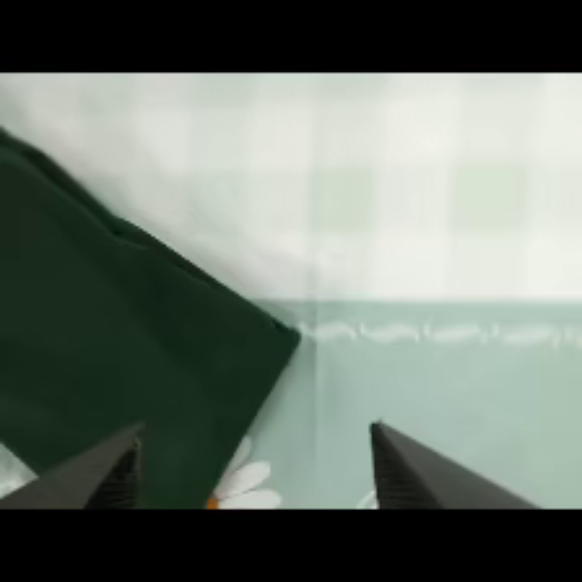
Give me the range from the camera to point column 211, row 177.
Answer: The camera is 14.5 inches from point column 211, row 177.
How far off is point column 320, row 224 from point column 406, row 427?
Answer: About 4.9 inches.
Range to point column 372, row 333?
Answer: Looks like 13.2 inches.
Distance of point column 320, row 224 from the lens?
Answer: Close to 13.6 inches.
